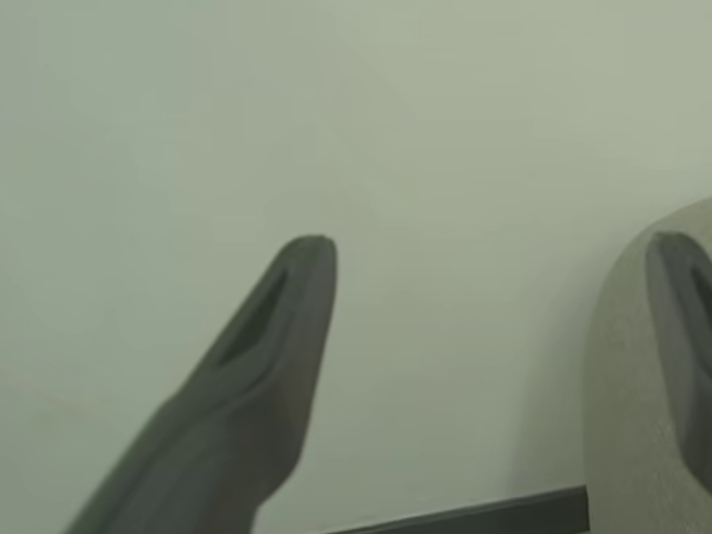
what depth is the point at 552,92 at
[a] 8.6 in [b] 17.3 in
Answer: b
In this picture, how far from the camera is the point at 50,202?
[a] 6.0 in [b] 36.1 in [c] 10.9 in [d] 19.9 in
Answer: d
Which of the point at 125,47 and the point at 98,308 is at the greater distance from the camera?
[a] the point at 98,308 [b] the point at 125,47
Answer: a
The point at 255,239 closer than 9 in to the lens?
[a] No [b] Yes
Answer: a
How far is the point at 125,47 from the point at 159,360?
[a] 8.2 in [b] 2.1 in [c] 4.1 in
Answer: a
